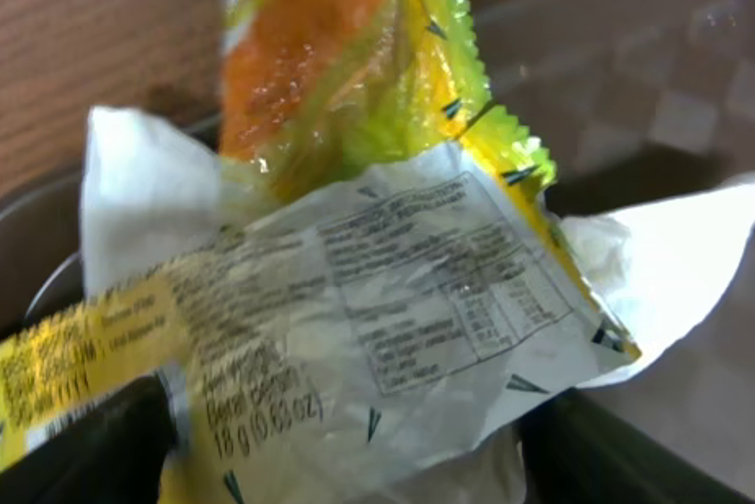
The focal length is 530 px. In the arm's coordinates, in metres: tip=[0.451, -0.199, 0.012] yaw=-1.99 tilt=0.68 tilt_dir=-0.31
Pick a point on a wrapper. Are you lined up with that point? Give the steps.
Wrapper: pixel (359, 297)
Going straight down, the gripper lands at: (341, 403)
Gap right in the picture: about 0.003 m
Gap up in the picture: about 0.018 m
Picture right, in the arm's axes = (cos(yaw), sin(yaw)) = (cos(-1.99), sin(-1.99)) = (-0.407, -0.913)
Picture up, in the arm's axes = (-sin(yaw), cos(yaw)) = (0.913, -0.407)
Move = gap right * picture right + gap up * picture up = 0.003 * (-0.407, -0.913) + 0.018 * (0.913, -0.407) = (0.015, -0.010) m
New position = tip + move = (0.451, -0.199) + (0.015, -0.010) = (0.466, -0.209) m
Distance to move = sqrt(0.015^2 + (-0.010)^2) = 0.018 m
Lined up (within 0.02 m)? 0.018 < 0.02, so yes
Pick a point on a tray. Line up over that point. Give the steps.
Tray: pixel (734, 85)
Going straight down, the gripper lands at: (341, 403)
Gap right in the picture: about 0.084 m
Gap up in the picture: about 0.065 m
Picture right, in the arm's axes = (cos(yaw), sin(yaw)) = (cos(-1.99), sin(-1.99)) = (-0.407, -0.913)
Picture up, in the arm's axes = (-sin(yaw), cos(yaw)) = (0.913, -0.407)
Move = gap right * picture right + gap up * picture up = 0.084 * (-0.407, -0.913) + 0.065 * (0.913, -0.407) = (0.025, -0.103) m
New position = tip + move = (0.451, -0.199) + (0.025, -0.103) = (0.476, -0.302) m
Distance to move = sqrt(0.025^2 + (-0.103)^2) = 0.106 m
Lined up before moving (within 0.02 m)? 0.106 >= 0.02, so no
